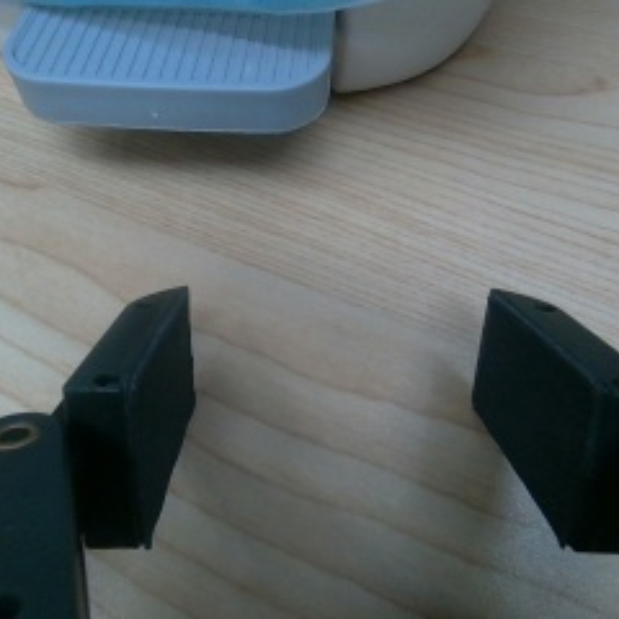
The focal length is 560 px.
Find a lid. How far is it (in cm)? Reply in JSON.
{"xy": [176, 70], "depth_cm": 10.8}
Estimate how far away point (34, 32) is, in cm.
11.3
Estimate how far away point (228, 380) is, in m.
0.113
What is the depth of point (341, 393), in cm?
11.1
